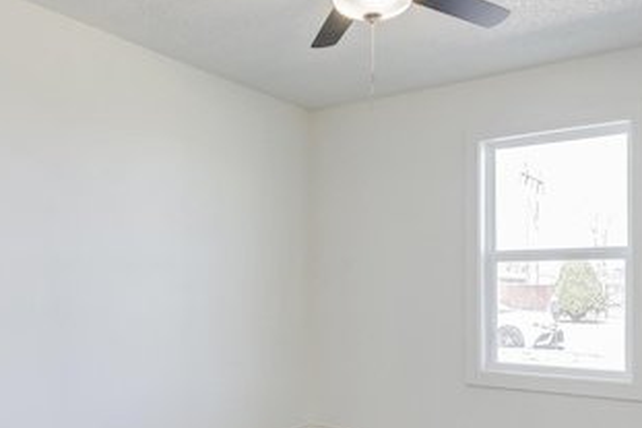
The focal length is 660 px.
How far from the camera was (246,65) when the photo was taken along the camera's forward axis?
152 inches

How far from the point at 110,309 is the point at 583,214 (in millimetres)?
2618

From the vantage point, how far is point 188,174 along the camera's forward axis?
3.84 metres

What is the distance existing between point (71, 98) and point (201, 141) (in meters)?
0.87

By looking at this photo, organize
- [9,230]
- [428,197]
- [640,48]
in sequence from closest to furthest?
[9,230], [640,48], [428,197]

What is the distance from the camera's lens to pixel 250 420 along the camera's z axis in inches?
160

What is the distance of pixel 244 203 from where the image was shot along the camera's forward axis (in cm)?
420

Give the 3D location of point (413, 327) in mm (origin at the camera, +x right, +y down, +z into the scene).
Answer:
(586, 727, 4152)

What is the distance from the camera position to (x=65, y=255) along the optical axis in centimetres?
312

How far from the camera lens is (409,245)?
4232mm

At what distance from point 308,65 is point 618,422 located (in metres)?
2.56

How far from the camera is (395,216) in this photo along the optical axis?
4311 mm

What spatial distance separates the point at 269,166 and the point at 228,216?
530mm

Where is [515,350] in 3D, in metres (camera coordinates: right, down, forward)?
(1.15, 0.81, 3.88)

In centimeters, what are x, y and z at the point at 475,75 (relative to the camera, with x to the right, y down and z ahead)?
(90, -79, 402)

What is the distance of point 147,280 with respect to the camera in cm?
353

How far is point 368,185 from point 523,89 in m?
1.12

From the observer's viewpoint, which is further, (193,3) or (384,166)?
(384,166)

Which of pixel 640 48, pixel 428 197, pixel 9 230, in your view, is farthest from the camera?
pixel 428 197

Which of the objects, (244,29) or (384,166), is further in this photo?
(384,166)

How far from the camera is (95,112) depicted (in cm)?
335

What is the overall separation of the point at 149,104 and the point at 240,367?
64.6 inches

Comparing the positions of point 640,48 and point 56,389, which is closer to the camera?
point 56,389
